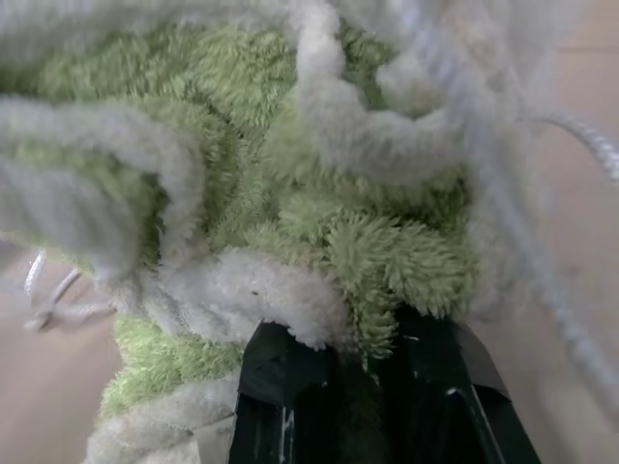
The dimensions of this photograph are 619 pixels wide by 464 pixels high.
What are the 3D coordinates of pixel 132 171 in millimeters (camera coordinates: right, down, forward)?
(-29, -10, 64)

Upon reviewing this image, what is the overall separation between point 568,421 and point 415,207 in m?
0.07

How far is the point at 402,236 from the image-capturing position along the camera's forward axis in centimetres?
6.3

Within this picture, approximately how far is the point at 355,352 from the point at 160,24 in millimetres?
65

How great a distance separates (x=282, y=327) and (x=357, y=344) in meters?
0.01

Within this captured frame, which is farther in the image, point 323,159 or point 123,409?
point 123,409

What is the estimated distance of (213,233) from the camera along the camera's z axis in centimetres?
7.4

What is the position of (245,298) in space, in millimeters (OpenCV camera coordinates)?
(-11, 12, 68)

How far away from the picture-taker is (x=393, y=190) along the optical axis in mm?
64

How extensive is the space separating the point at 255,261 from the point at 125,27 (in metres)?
0.04

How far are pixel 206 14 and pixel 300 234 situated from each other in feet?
0.14

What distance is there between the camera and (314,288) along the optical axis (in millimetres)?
63

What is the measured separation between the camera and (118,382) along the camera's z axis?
9.5cm

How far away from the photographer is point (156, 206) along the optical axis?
0.225 ft

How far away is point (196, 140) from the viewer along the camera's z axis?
2.66 inches

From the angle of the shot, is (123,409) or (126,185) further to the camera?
(123,409)

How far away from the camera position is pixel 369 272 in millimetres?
63

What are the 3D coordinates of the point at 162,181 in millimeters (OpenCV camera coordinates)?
(-25, -9, 66)

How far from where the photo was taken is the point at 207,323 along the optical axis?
3.21 inches

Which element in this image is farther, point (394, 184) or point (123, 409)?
point (123, 409)

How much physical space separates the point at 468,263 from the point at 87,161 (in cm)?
6.5
